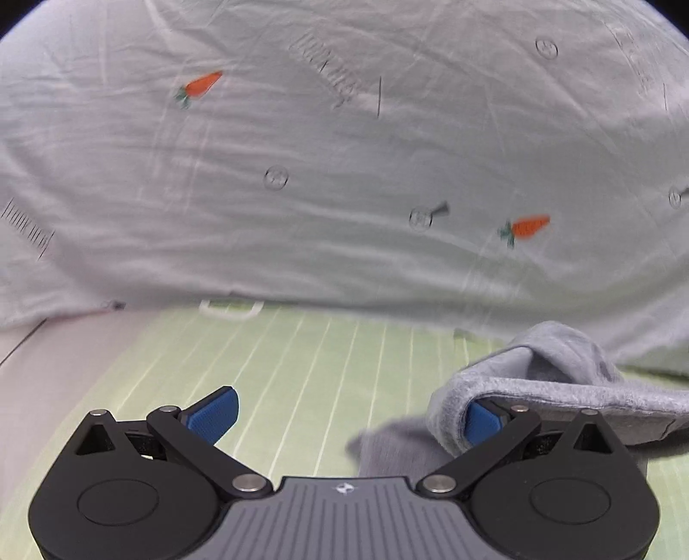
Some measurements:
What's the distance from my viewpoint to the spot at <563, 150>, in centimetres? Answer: It's about 28.2 centimetres away.
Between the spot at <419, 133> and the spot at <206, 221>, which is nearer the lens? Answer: The spot at <419, 133> is closer.
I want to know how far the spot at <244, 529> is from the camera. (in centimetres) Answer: 4.6 centimetres, roughly.
